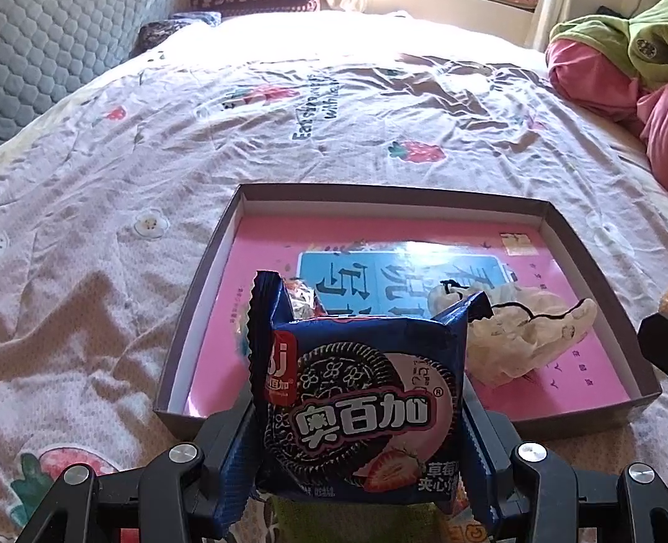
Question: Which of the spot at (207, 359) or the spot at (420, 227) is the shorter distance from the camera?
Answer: the spot at (207, 359)

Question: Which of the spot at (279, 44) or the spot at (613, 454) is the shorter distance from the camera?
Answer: the spot at (613, 454)

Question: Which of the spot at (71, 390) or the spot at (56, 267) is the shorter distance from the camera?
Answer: the spot at (71, 390)

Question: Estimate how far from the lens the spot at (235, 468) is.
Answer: 7.7 centimeters

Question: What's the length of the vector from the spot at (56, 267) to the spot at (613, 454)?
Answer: 44.7 centimeters

